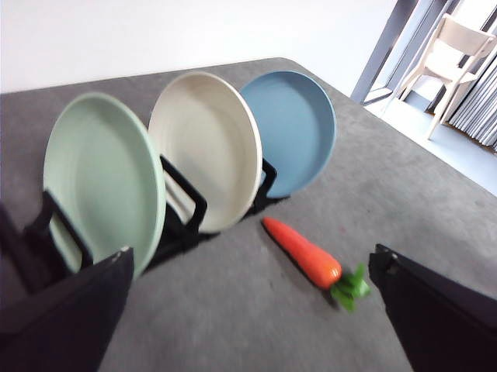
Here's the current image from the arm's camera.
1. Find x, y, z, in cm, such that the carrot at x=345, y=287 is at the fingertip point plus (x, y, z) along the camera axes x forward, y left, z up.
(33.6, -12.1, -10.7)
